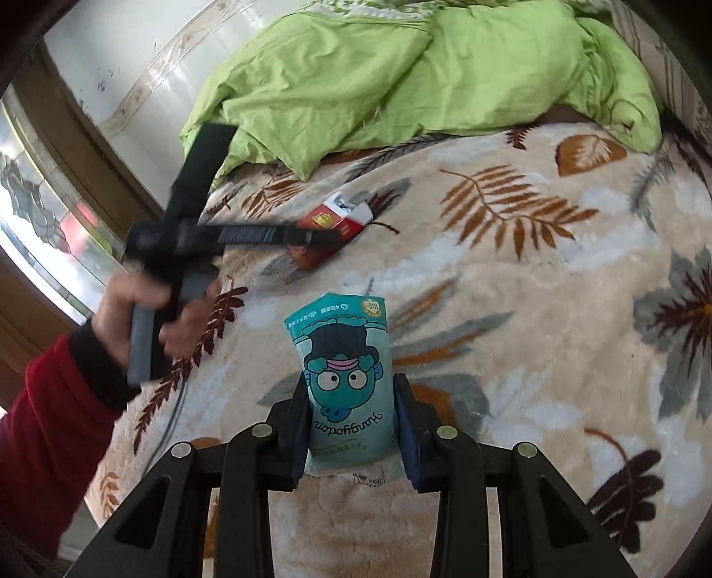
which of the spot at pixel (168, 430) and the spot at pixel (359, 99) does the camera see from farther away The spot at pixel (359, 99).
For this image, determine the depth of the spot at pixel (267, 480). Roughly 6.5 cm.
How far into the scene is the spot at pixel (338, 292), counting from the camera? Roughly 22.6 cm.
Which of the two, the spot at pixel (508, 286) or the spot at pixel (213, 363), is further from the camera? The spot at pixel (213, 363).
